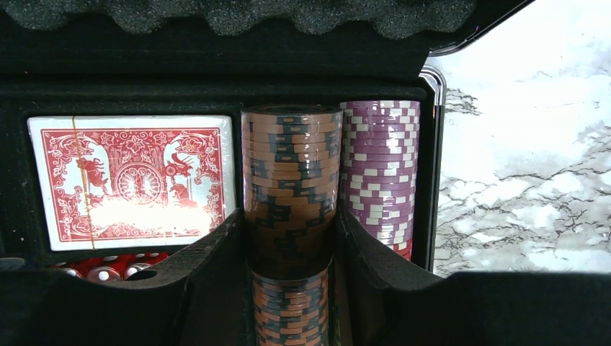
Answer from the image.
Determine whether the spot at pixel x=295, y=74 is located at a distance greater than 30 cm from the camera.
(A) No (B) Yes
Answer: A
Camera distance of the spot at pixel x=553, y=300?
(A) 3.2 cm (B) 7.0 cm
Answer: A
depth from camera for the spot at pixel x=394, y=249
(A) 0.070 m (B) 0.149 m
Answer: B
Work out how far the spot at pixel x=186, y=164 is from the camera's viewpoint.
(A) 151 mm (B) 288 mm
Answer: A
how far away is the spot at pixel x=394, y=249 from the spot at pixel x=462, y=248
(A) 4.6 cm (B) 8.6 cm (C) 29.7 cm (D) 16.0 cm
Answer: B
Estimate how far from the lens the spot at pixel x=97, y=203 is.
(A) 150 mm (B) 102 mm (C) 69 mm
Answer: A
